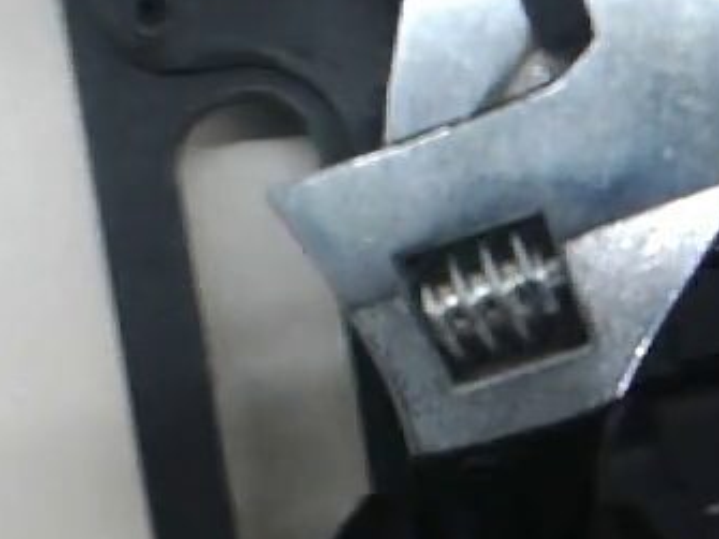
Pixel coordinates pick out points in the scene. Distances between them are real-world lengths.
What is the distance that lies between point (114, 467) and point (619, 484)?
0.099 metres

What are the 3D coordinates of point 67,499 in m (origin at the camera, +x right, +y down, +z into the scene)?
(-0.057, 0.045, 0.214)

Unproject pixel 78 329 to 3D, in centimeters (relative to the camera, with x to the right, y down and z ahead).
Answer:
(-5.5, 1.2, 21.6)

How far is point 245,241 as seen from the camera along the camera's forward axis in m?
0.203

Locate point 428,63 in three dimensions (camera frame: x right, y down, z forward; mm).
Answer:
(7, -22, 112)

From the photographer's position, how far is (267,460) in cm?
20.2

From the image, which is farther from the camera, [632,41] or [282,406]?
[282,406]

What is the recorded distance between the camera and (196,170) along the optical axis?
20.2 cm

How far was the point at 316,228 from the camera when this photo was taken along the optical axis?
0.111 m

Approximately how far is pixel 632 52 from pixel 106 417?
5.63 inches

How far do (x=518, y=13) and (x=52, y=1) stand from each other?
0.444 feet

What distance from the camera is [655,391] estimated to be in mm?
208

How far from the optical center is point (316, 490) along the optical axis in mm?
203

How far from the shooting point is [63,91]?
0.218 metres

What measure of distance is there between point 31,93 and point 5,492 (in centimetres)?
7.8

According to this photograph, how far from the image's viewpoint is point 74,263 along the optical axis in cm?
21.7

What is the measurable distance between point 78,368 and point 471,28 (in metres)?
0.132

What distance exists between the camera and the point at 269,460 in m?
0.202
